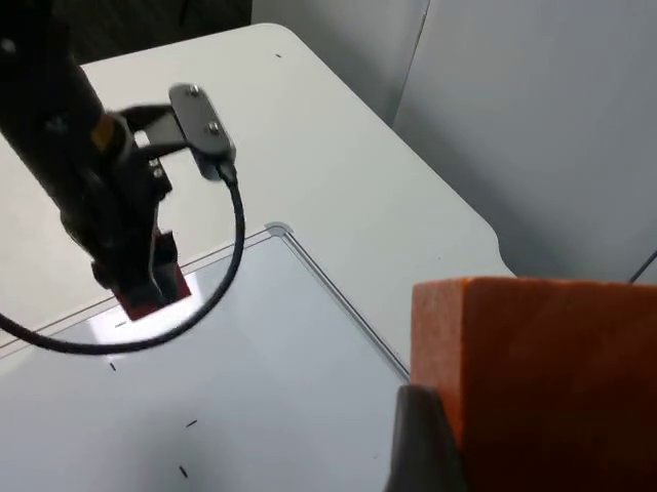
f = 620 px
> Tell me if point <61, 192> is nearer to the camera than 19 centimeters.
no
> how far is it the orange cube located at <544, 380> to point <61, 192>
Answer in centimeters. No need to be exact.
33 centimeters
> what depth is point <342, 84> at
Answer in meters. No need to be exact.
0.89 meters
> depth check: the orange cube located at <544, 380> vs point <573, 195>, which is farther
point <573, 195>
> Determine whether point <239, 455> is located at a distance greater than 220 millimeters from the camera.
yes
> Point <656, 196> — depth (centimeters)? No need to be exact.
62 centimeters
